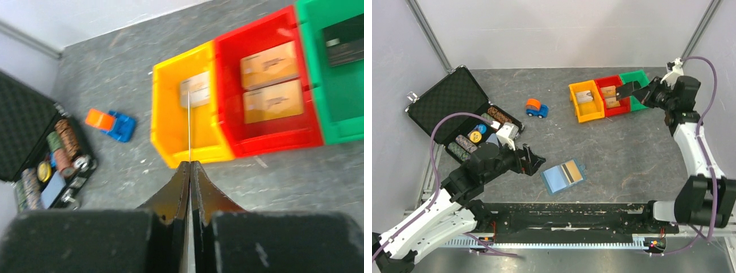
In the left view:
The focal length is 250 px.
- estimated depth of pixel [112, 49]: 685 mm
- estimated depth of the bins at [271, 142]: 317 mm
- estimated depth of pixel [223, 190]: 389 mm
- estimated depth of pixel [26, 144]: 719 mm
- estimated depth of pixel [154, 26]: 601 mm
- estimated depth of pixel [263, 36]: 355 mm
